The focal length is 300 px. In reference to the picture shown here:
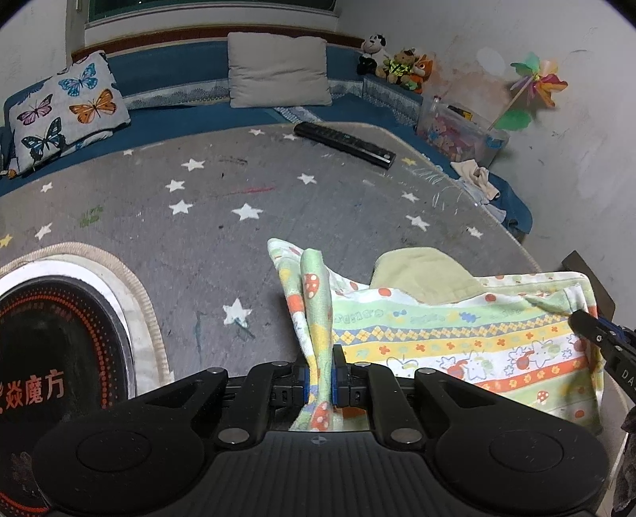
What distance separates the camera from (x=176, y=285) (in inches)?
8.62

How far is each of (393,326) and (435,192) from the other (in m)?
0.282

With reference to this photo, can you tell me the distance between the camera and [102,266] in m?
0.215

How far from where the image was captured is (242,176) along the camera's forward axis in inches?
13.03

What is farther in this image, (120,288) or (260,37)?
(260,37)

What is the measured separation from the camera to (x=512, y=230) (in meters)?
1.019

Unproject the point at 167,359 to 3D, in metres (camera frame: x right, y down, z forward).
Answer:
(-0.106, 0.055, 0.180)

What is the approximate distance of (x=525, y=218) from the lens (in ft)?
3.666

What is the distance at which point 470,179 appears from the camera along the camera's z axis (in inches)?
43.52

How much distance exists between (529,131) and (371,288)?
4.762 feet

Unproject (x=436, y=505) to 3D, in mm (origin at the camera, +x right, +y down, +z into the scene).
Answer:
(21, 40, 38)

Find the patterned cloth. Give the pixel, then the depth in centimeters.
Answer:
(456, 341), 19.9 centimeters

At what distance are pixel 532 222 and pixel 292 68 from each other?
1.498m

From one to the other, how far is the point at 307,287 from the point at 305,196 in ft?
0.682

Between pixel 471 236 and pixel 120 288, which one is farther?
pixel 471 236

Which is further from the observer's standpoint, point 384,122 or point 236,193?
point 384,122

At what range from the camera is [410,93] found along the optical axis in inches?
54.80

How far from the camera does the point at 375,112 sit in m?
1.517
